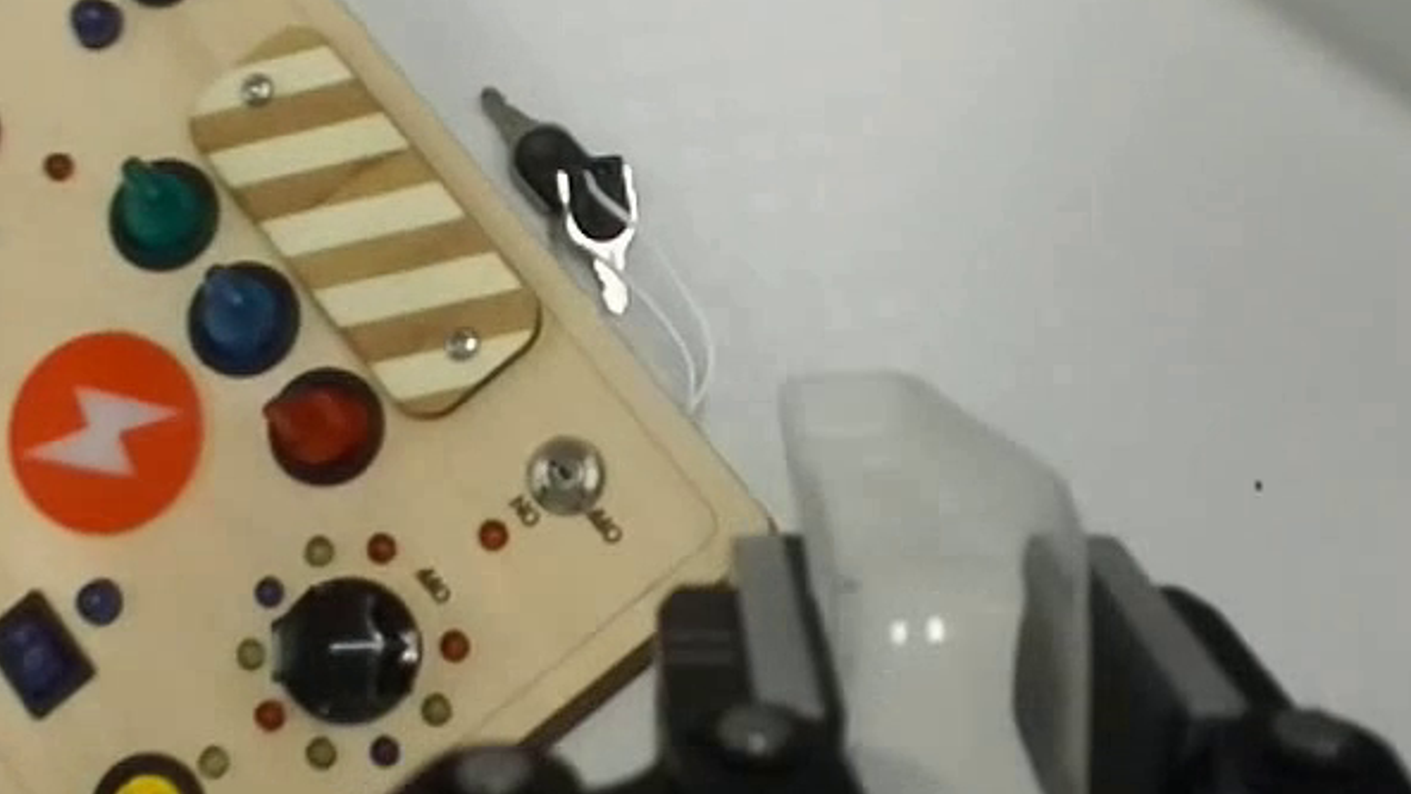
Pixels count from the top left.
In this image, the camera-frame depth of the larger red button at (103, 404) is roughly 33.9 centimetres.
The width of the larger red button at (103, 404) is 3.9 centimetres.
